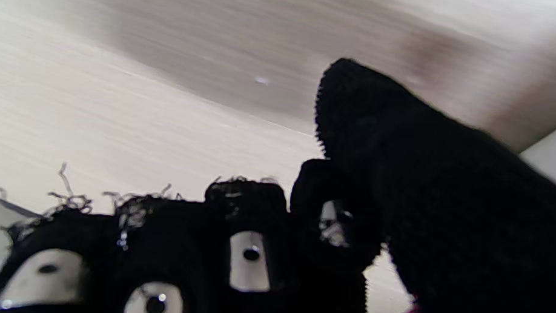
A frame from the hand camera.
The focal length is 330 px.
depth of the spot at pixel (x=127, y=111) Approximately 6.1 inches.
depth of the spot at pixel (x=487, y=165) Approximately 2.5 inches.
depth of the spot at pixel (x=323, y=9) Approximately 3.9 inches.
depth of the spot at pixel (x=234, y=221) Approximately 3.4 inches.
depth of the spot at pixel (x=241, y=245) Approximately 3.2 inches.
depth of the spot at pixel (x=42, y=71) Approximately 5.7 inches.
